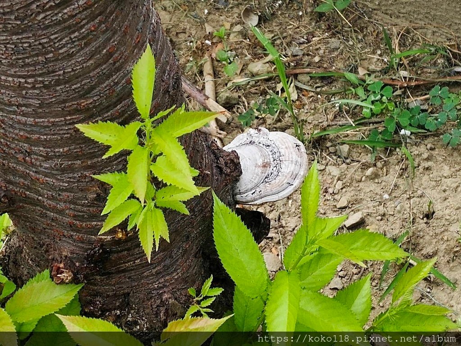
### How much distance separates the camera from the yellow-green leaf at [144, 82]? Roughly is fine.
53 cm

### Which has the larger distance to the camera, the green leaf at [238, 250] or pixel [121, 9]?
The green leaf at [238, 250]

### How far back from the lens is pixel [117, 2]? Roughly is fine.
54 cm

